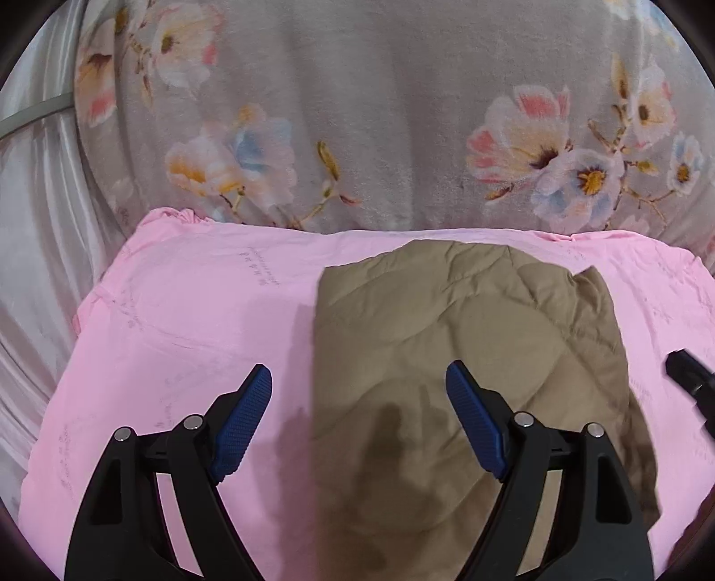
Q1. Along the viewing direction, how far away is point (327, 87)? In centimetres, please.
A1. ~29.2 centimetres

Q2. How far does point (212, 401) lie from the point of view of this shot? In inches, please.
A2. ~9.7 inches

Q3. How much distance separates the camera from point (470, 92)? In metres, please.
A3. ~0.273 metres

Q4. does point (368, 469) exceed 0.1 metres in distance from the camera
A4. yes

